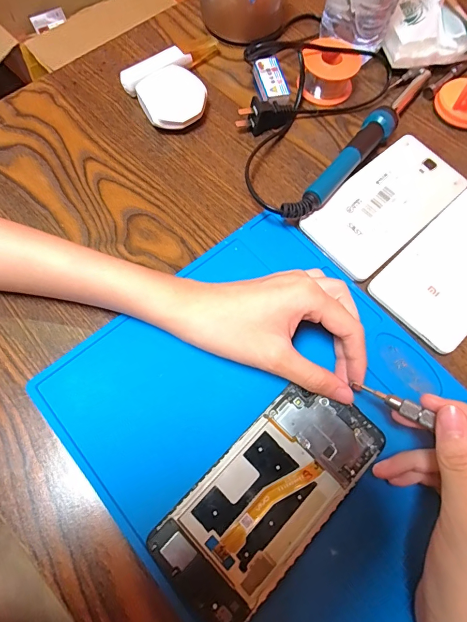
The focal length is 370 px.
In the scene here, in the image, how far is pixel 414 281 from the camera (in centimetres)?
28.5

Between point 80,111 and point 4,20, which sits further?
point 4,20

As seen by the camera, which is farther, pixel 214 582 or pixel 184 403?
pixel 184 403

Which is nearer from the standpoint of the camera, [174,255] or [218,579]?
[218,579]

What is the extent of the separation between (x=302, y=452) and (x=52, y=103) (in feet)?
1.225

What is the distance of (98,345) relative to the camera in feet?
0.875

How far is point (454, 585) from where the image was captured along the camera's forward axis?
0.172m

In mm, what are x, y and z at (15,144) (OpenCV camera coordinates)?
(-193, -148, 334)

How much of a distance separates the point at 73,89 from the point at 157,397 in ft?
1.012

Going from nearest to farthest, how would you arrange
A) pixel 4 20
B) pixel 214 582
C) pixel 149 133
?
pixel 214 582 → pixel 149 133 → pixel 4 20

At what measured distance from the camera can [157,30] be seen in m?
0.399

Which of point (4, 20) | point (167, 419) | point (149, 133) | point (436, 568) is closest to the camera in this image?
point (436, 568)

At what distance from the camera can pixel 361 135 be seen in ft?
1.045

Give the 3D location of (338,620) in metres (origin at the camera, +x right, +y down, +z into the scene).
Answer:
(0.061, 0.178, 0.214)

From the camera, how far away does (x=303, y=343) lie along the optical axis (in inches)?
10.70

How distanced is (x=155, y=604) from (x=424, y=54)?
1.635ft

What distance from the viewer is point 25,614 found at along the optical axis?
0.949ft

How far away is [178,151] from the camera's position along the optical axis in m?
0.336

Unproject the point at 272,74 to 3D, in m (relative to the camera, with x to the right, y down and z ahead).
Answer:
(0.037, -0.222, 0.350)

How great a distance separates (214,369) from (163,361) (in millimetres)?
36

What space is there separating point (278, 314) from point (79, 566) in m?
0.189

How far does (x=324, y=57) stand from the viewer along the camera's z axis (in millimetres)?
346

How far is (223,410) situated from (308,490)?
0.073m
